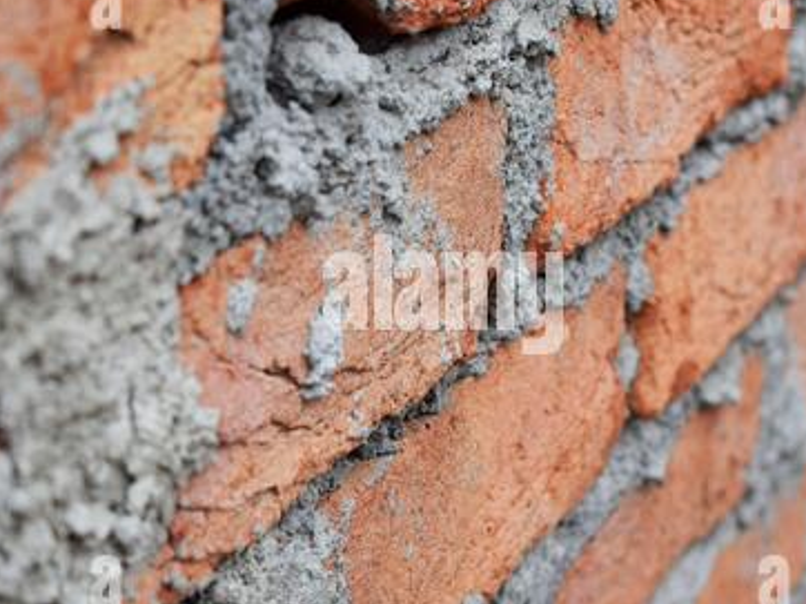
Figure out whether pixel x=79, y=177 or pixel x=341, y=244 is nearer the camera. Pixel x=79, y=177
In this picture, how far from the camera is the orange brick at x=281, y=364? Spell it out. Fifty-four centimetres
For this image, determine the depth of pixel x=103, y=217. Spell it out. Forty-seven centimetres
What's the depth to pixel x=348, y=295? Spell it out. Fifty-six centimetres
